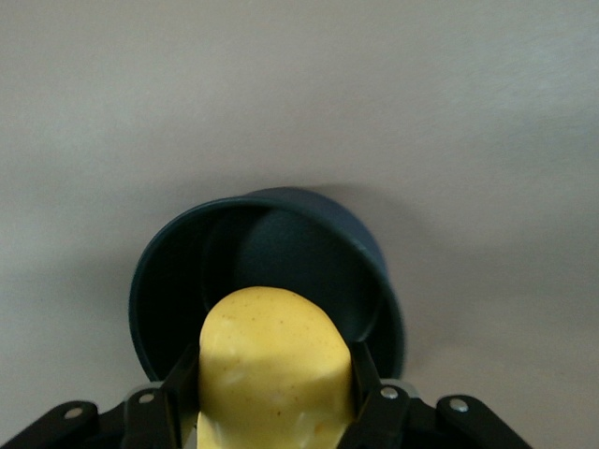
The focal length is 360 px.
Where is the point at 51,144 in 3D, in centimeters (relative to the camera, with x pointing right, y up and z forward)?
(-21.1, 6.9, 30.3)

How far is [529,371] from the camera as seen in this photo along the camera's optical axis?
0.869 feet

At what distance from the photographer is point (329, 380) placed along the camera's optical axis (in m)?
0.127

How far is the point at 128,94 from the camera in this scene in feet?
0.916

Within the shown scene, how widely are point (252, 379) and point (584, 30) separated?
0.871ft

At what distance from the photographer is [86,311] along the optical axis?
1.098ft

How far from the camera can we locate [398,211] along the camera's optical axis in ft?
0.848

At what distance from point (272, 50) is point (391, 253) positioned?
167mm

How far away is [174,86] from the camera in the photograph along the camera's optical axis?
0.271 m

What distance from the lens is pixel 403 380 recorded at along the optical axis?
0.940ft

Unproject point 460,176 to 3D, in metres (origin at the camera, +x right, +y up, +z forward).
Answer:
(0.107, 0.034, 0.245)

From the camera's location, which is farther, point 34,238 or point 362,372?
point 34,238

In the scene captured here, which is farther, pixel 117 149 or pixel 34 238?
pixel 34 238

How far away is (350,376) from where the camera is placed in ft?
0.444

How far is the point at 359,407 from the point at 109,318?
0.945 feet

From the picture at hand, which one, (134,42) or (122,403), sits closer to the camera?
(122,403)

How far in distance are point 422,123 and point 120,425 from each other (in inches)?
9.07
